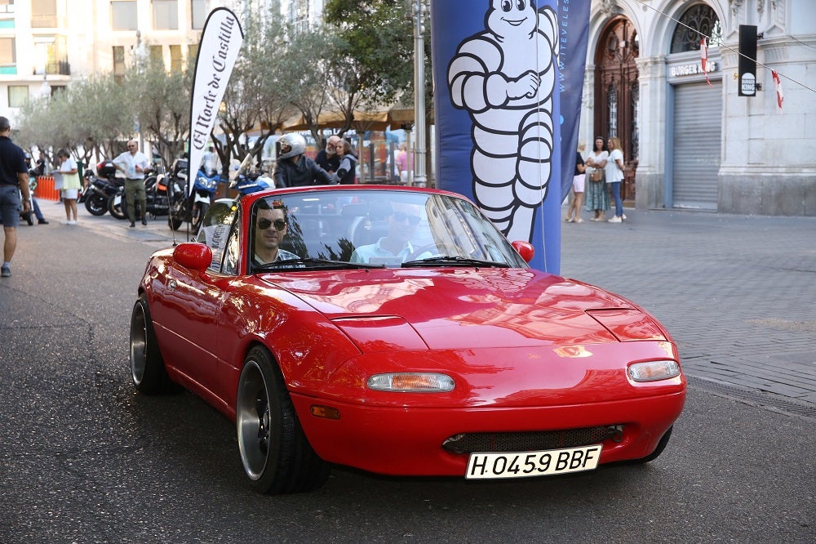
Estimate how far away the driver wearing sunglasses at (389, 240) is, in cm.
534.0
